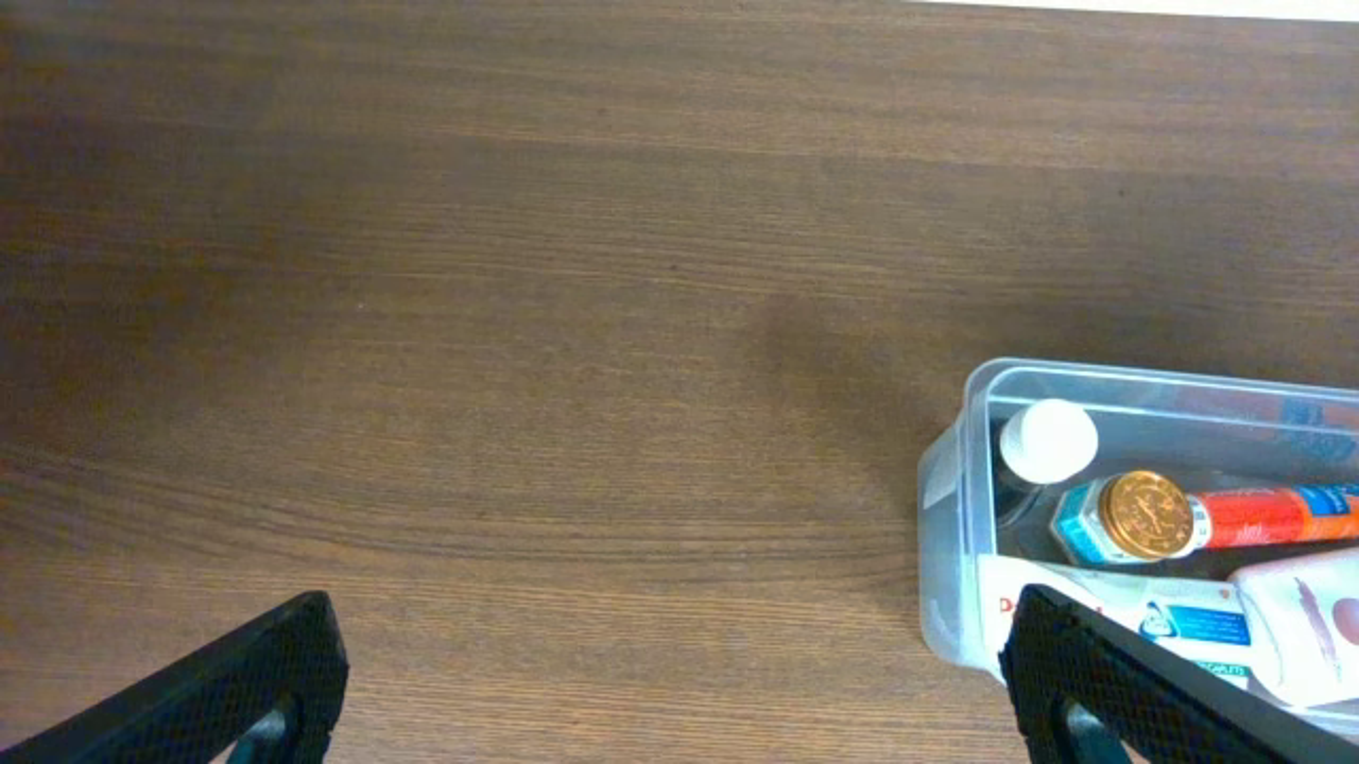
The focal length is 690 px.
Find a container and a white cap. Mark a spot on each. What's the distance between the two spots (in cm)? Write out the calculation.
Container: pixel (1224, 433), depth ≈ 32.8 cm
White cap: pixel (1050, 436), depth ≈ 26.5 cm
Offset in the image plane ≈ 11.8 cm
Depth offset = 32.8 − 26.5 = 6.3 cm
Distance = √(offset in the image plane² + depth offset²) = √(11.8² + 6.3²) = 13.4 cm
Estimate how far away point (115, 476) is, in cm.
36.8
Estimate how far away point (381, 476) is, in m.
0.371
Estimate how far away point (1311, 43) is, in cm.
50.2
